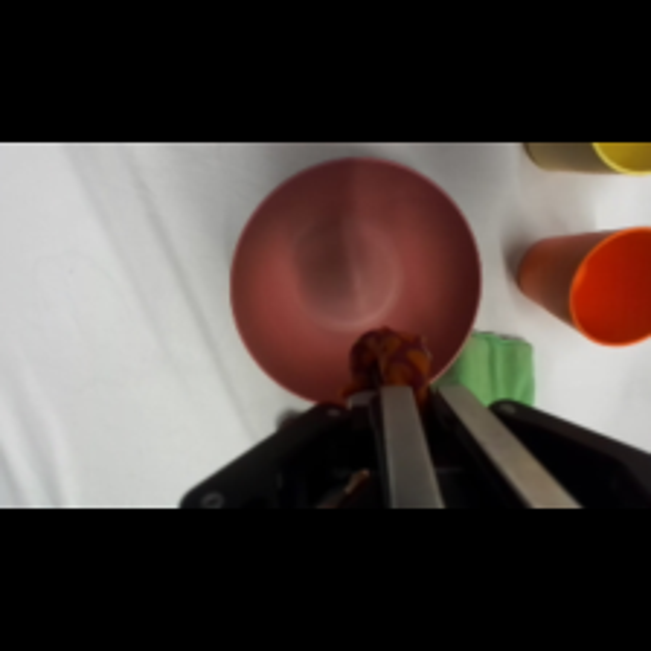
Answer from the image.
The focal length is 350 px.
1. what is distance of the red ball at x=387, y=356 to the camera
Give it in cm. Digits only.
13.5
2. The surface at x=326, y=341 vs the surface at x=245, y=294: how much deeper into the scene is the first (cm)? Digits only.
5.6
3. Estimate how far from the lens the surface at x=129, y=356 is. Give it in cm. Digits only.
31.6
